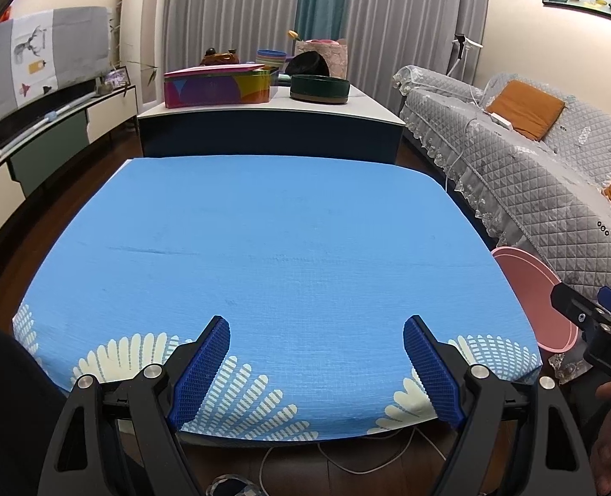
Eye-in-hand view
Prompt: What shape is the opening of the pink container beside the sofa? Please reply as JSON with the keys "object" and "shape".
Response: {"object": "pink container", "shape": "round"}

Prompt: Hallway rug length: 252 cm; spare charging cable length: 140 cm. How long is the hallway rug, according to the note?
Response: 252 cm

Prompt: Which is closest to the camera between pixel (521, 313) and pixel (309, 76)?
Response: Closer: pixel (521, 313)

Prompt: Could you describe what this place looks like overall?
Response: It looks like a living room with a table in front covered by a blue cloth that has pale leaf-like patterns along its near edge. Behind it is a white-topped surface holding a colourful box and other items, with grey curtains beyond. A sofa with a grey quilted cover and an orange-brown cushion is on the right, and two dark gripper fingers with blue pads reach in from the bottom.

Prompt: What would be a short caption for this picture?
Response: Gripper facing an empty blue-covered table

